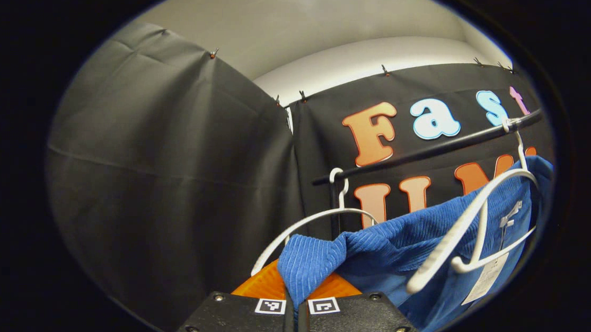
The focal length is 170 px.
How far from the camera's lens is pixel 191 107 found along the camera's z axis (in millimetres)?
411

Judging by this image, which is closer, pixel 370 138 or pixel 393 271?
pixel 393 271

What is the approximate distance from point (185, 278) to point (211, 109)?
0.559m

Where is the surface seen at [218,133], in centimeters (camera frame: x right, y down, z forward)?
(-24.5, -12.0, 49.2)

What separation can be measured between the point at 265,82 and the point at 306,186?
6.514 feet

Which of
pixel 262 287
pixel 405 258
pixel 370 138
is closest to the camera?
pixel 262 287

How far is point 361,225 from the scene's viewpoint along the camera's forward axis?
0.678 meters

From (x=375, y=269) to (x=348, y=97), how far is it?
0.874 metres

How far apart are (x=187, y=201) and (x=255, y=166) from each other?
306 mm

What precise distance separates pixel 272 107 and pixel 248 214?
0.629m

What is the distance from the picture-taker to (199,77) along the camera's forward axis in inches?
17.59

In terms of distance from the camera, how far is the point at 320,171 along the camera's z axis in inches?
32.04

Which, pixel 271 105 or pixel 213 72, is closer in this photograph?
pixel 213 72

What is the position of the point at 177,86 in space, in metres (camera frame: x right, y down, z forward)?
(-0.355, -0.277, 0.365)

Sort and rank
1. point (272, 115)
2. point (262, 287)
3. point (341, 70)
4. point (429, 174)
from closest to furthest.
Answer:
point (262, 287)
point (429, 174)
point (272, 115)
point (341, 70)

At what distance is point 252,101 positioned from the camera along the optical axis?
27.85 inches

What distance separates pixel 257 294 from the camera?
0.071 metres

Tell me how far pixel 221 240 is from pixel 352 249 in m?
0.401

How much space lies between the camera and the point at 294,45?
1562 millimetres

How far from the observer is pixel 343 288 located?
0.078m

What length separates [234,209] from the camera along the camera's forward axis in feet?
1.529

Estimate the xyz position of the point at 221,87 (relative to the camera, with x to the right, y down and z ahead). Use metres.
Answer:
(-0.284, -0.343, 0.540)

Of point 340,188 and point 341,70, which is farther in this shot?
point 341,70
